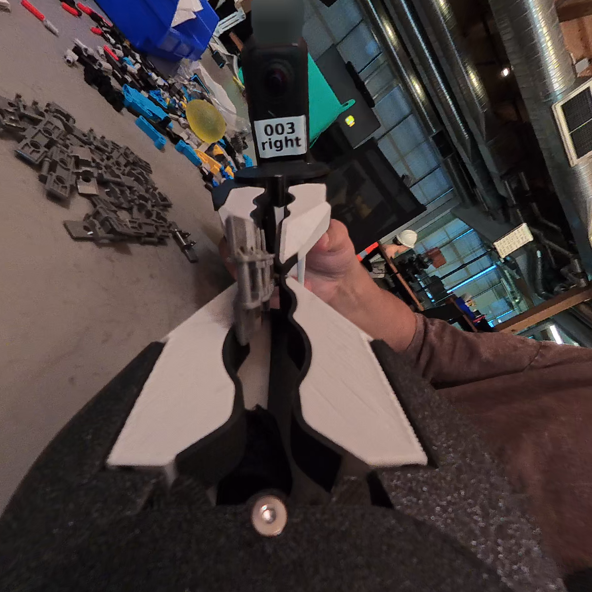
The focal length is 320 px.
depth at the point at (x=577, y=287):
4722 mm
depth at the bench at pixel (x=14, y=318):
121 mm
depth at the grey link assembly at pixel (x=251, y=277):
103 mm
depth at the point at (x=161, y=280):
212 mm
